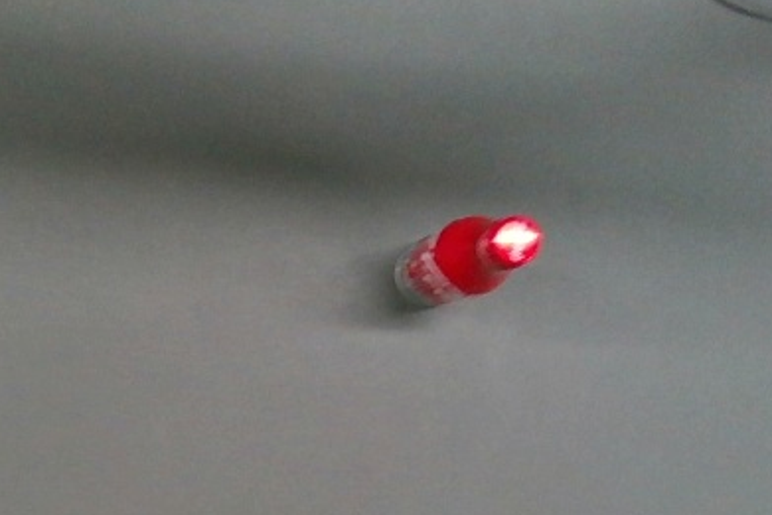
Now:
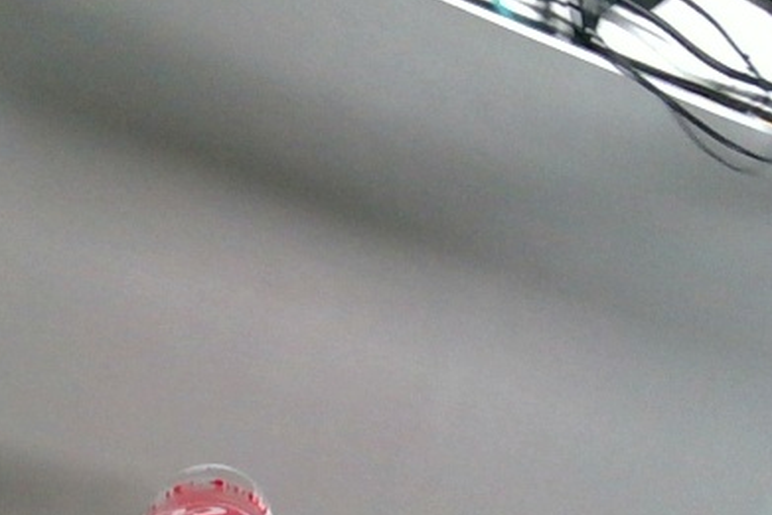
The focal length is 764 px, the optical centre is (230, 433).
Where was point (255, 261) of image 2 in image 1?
[254, 252]
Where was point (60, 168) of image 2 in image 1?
[28, 204]
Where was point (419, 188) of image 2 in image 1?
[415, 132]
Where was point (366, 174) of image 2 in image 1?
[352, 132]
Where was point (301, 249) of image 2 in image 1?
[300, 228]
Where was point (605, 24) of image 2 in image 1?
out of view
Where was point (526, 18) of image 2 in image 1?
out of view
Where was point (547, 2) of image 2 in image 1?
out of view
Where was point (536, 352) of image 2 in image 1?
[590, 280]
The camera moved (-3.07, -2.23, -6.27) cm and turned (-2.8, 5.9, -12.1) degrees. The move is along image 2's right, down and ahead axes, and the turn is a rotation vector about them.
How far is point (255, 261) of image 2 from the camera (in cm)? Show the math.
Same point in image 1: (254, 252)
Lens distortion: small
With the camera's turn undone = (254, 252) rotated by (2.8, -5.9, 12.1) degrees = (218, 213)
Shift in y = 213 - 261 = -48 px
Pixels from centre = 213 - 433 = -220 px
Depth = (focal length * move down - pixels from centre * move ahead) / shift = (764 * (-2.23) - (-220) * (-6.27)) / (-48) = (-1703.72 - 1379.4) / (-48) = -3083.12 / (-48) = 64.2 cm
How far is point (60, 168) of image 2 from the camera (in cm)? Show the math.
Same point in image 1: (28, 204)
Lens distortion: small
With the camera's turn undone = (28, 204) rotated by (2.8, -5.9, 12.1) degrees = (-3, 107)
Shift in x = -3 - 60 = -63 px
Pixels from centre = -3 - 230 = -233 px
Depth = (focal length * move right - pixels from centre * move ahead) / shift = (764 * (-3.07) - (-233) * (-6.27)) / (-63) = (-2345.48 - 1460.91) / (-63) = -3806.39 / (-63) = 60.4 cm
